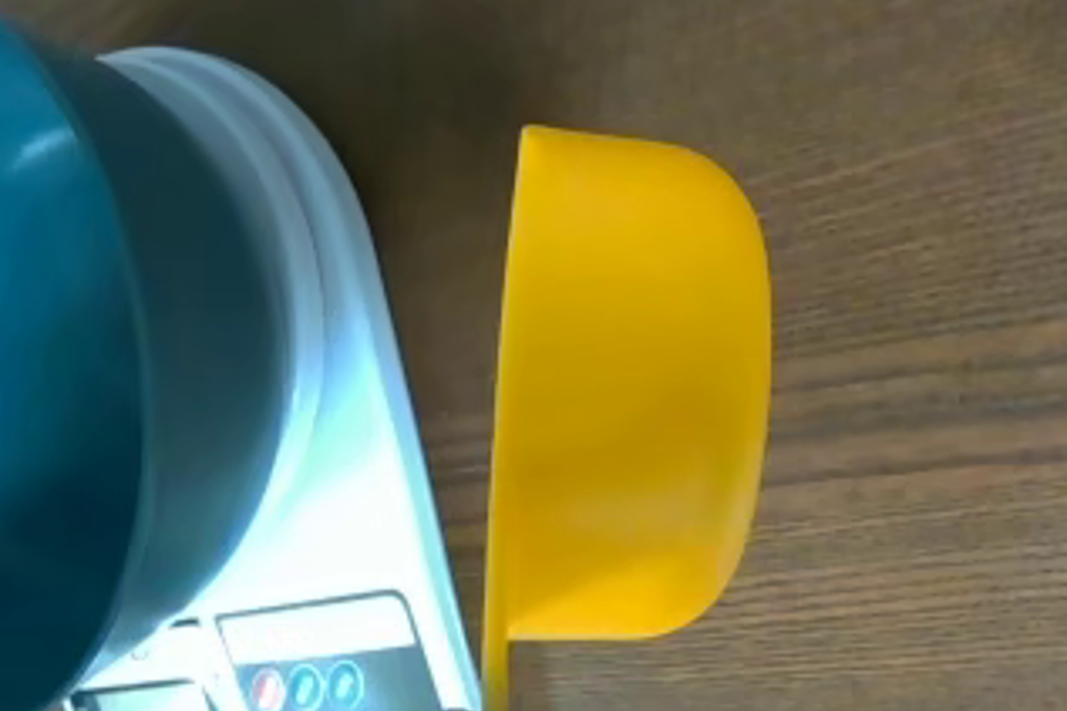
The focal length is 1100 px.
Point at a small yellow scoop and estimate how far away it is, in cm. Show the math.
Position in the image: (631, 439)
Endpoints: (497, 442), (762, 460)
Span in pixels = sqrt((762 - 497)**2 + (460 - 442)**2) = 266 px
True span ~ 2.8 cm
Depth = focal length * true span / span in pixels = 1100 * 2.8 / 266 = 11.6 cm
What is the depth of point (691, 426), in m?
0.110
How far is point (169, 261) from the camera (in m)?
0.232
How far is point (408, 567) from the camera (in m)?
0.277
